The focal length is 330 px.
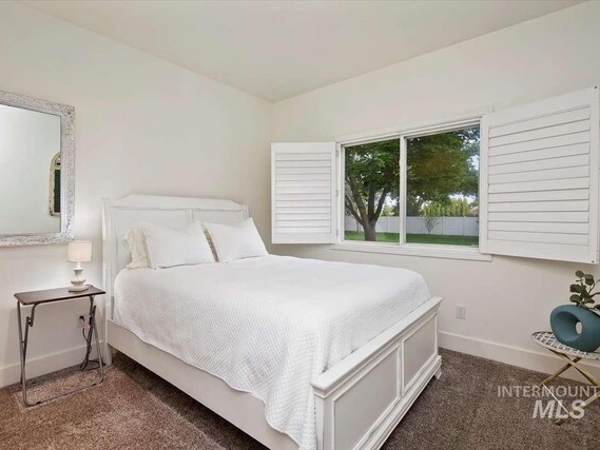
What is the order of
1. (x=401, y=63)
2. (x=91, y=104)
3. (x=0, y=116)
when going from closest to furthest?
(x=0, y=116)
(x=91, y=104)
(x=401, y=63)

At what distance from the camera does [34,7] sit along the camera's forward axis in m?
2.32

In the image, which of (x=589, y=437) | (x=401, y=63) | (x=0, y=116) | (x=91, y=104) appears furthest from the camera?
(x=401, y=63)

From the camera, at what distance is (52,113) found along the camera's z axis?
2397mm

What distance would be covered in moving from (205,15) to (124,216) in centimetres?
175

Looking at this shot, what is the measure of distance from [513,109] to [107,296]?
3.58m

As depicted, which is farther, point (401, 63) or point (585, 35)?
point (401, 63)

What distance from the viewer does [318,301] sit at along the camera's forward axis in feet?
5.09

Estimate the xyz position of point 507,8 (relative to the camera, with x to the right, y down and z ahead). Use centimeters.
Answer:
(153, -160, 246)

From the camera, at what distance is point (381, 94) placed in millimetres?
3407

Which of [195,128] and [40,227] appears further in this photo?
[195,128]

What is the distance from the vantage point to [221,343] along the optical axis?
1.60m

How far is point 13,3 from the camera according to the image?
2237 millimetres

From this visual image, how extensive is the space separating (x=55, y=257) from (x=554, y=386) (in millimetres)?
3762

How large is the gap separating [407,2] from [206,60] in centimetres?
188

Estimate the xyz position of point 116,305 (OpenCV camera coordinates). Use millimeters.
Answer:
(-1427, 622, 2485)

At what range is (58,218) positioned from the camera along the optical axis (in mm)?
2442

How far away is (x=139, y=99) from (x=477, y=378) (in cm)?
364

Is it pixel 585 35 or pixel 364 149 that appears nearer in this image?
pixel 585 35

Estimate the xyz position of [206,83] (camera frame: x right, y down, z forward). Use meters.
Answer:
(-1.03, -1.55, 3.54)

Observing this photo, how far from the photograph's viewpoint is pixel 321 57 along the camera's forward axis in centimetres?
315

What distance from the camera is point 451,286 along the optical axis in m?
3.01

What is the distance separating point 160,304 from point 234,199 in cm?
205
